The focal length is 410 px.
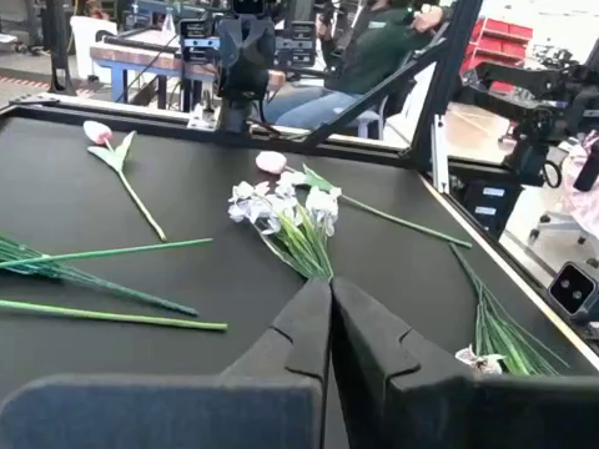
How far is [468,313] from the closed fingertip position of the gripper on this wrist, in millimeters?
335

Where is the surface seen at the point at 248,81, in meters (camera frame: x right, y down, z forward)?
(-0.085, -0.240, 0.679)

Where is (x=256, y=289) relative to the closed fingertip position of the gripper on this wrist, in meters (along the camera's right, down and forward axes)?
(-0.049, 0.041, 0.264)

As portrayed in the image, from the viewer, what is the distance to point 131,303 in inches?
12.93

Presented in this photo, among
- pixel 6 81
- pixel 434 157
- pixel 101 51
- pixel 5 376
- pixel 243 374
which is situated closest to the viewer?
pixel 243 374

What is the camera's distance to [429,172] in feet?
2.521

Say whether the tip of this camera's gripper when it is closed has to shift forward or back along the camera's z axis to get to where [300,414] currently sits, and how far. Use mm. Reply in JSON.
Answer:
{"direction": "back", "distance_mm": 75}

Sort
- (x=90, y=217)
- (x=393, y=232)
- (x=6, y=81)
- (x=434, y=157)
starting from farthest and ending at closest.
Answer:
(x=6, y=81), (x=434, y=157), (x=393, y=232), (x=90, y=217)

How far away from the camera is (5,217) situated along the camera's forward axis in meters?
0.406

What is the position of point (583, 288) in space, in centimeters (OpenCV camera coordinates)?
(28.2, 6.4, 40.0)

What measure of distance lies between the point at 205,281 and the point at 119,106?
56.8 centimetres

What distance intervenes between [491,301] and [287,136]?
481mm

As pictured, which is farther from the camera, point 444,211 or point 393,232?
point 444,211

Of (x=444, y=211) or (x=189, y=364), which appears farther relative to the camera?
(x=444, y=211)

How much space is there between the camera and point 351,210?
565 mm

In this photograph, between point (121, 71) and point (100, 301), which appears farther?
point (121, 71)

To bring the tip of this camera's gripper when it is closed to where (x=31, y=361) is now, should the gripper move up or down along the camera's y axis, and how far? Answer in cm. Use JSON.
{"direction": "down", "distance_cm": 7.1}

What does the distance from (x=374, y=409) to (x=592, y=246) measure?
3429 mm

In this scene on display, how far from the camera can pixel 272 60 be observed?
0.528 metres

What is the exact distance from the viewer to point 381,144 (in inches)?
32.92

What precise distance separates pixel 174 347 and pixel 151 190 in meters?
0.275

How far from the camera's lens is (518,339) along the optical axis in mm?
368

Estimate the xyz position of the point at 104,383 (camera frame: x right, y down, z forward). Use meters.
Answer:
(-0.017, 0.014, 0.034)

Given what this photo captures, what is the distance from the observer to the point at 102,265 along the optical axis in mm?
366

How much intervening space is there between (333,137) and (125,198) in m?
0.457

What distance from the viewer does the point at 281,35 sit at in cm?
54.1

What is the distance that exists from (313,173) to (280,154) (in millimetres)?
72
